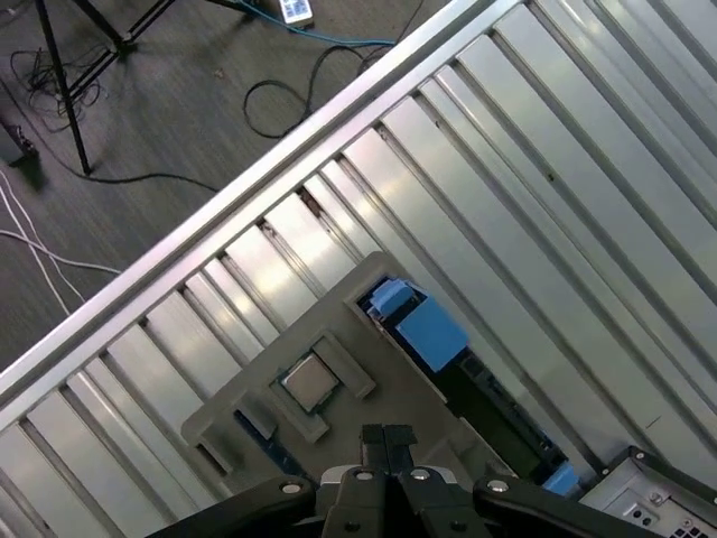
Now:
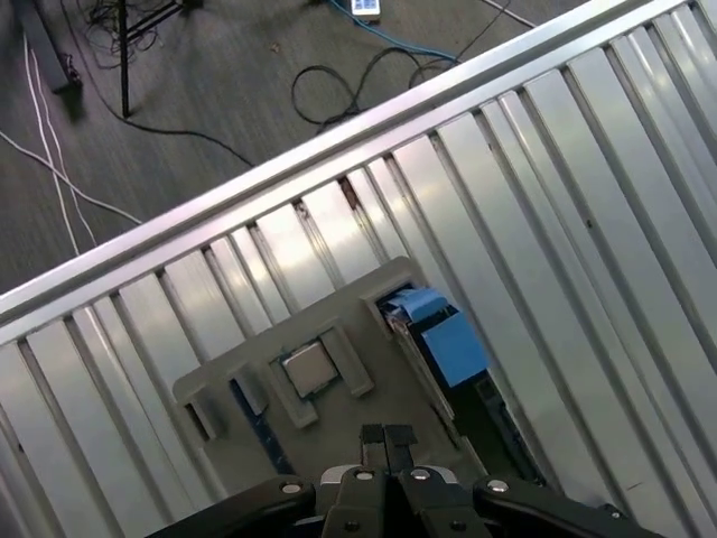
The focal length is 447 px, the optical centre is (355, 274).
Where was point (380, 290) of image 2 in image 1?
[359, 290]
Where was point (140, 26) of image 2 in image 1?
[81, 82]
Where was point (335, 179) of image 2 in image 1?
[293, 191]
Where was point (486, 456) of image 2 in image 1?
[487, 431]
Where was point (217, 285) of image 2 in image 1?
[202, 321]
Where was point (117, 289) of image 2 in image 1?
[105, 348]
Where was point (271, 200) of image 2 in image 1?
[236, 225]
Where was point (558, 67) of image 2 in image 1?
[485, 32]
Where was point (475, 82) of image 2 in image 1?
[410, 64]
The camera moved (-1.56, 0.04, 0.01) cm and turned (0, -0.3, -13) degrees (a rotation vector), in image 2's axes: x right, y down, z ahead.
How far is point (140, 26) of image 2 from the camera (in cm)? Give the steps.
In image 1: (81, 82)
Lens distortion: small
Corrected for the turn = (81, 82) rotated by (0, 0.3, 13) degrees = (134, 26)
Parallax in x = 134 - 140 = -6 px, too small to triangulate
Estimated depth ~ 112.4 cm
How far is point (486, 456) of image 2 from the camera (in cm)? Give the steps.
In image 1: (487, 431)
Lens distortion: small
Corrected for the turn = (487, 431) rotated by (0, 0.3, 13) degrees = (451, 457)
Parallax in x = 451 - 486 = -35 px
Pixels from centre = 451 - 355 = 96 px
Depth = (focal length * move right - pixels from centre * move ahead) / parallax = (447 * (-1.56) - 96 * 0.01) / (-35) = (-697.32 - 0.96) / (-35) = -698.28 / (-35) = 20.0 cm
